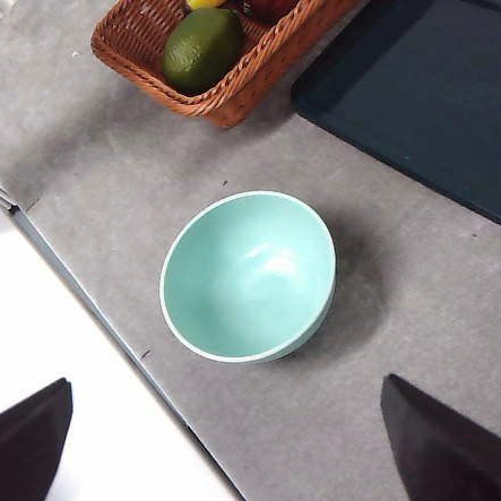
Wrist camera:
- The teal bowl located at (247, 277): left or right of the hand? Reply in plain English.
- Relative to the end effector, the teal bowl located at (247, 277) falls on the right.
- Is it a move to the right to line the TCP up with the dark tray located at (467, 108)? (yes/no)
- yes
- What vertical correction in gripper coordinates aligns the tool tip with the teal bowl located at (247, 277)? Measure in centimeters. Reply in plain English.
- In the gripper's own frame, the vertical correction needed to align with the teal bowl located at (247, 277) is 7.0 cm down.
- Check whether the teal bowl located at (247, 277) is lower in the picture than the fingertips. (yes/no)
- No.
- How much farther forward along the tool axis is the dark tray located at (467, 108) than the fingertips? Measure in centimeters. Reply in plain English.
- The fingertips would draw level with the dark tray located at (467, 108) after a forward move of 28.3 cm.
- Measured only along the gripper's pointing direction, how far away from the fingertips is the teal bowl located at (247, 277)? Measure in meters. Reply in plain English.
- The gripper's remaining advance to be level with the teal bowl located at (247, 277) is 0.247 m.
